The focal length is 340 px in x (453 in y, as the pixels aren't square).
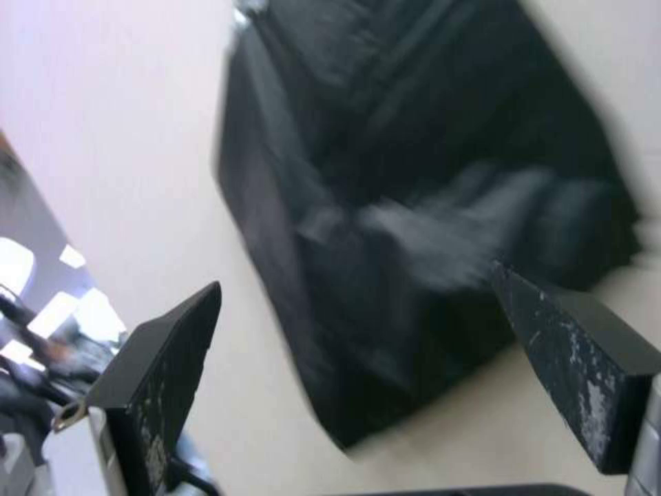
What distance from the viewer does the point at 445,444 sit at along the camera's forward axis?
442mm

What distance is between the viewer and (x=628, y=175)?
288 mm

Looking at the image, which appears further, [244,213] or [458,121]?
[244,213]

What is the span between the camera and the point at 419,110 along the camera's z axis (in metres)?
0.292

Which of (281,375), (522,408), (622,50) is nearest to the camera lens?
(622,50)

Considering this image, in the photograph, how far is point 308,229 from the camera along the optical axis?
13.92 inches

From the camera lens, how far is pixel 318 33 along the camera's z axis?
1.020 feet

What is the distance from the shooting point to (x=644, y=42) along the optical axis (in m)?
0.266

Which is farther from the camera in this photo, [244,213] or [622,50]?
[244,213]

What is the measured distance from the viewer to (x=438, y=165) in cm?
29.5

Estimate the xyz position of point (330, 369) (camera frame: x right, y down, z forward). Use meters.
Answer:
(-0.001, 0.102, 0.377)

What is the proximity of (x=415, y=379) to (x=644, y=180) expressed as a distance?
0.785 ft

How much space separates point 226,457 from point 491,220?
0.581m

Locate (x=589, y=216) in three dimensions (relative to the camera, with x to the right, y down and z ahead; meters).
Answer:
(0.209, -0.019, 0.272)

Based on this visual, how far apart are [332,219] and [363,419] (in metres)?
0.177

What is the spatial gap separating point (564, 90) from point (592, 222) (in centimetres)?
8.3

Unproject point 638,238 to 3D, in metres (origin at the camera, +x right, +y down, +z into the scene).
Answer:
(0.275, -0.007, 0.300)

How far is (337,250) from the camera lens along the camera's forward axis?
34.3cm

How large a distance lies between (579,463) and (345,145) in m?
0.380

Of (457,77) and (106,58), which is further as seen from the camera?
(106,58)

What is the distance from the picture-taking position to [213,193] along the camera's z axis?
0.465 metres

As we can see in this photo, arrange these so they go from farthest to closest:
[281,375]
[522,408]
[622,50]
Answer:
[281,375]
[522,408]
[622,50]

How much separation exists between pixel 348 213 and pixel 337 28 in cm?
12.7
